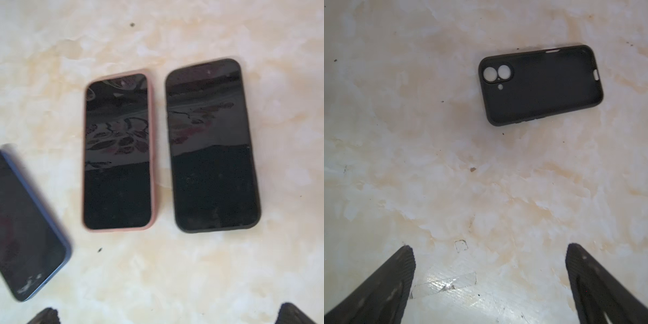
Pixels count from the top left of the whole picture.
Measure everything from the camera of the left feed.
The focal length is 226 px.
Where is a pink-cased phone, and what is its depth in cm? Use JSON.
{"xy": [117, 151], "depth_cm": 22.0}
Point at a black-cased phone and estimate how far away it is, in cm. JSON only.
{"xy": [212, 144], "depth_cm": 20.4}
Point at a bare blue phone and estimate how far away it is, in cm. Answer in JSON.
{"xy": [12, 224], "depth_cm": 23.1}
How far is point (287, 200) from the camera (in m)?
0.192
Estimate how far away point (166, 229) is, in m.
0.208
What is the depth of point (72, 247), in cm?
22.3
